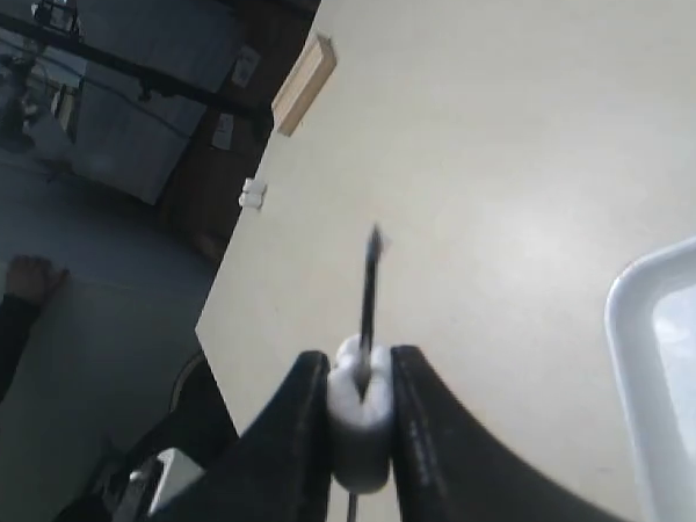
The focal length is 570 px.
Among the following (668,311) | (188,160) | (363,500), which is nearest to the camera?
(668,311)

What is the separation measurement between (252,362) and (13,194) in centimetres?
134.1

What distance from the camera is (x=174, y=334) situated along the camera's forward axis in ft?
4.859

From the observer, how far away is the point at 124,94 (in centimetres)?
149.8

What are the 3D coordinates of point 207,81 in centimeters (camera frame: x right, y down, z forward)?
(-40.2, -51.2, 162.1)

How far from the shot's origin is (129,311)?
142.1 centimetres

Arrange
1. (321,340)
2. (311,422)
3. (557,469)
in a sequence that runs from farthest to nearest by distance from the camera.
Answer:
(321,340)
(557,469)
(311,422)

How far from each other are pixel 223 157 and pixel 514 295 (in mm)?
1397

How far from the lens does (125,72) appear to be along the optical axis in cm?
129.5

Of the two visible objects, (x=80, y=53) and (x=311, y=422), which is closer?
(x=311, y=422)

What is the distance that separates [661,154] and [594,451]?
0.490 ft

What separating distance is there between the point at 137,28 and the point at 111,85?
8.43 inches

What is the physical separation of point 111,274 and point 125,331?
145 millimetres

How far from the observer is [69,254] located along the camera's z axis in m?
1.445

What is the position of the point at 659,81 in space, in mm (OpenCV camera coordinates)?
(161, -92, 292)

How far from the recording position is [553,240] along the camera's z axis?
1.072 ft

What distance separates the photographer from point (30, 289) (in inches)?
51.49

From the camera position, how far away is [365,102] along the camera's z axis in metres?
0.552

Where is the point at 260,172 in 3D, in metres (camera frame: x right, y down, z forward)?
(-0.116, -0.118, 0.754)

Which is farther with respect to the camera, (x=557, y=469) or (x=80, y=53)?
(x=80, y=53)

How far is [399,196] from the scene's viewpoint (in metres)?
0.467

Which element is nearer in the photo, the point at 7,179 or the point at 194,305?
the point at 194,305

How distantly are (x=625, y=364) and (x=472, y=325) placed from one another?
4.32 inches
